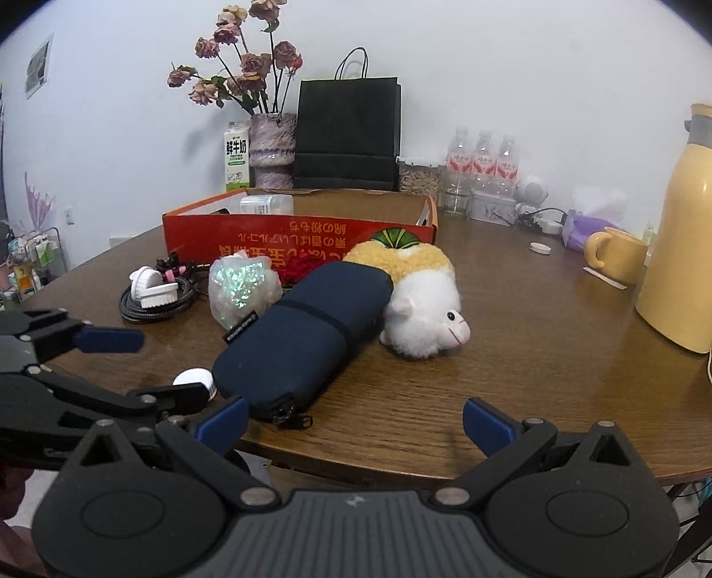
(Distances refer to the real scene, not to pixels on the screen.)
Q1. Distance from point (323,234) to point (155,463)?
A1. about 291 mm

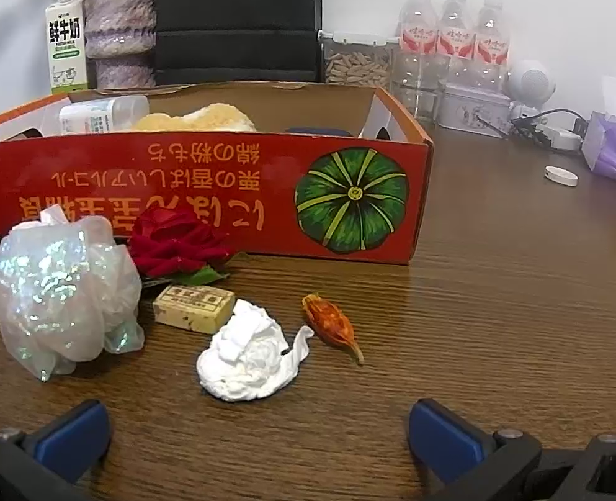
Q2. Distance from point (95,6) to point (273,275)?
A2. about 659 mm

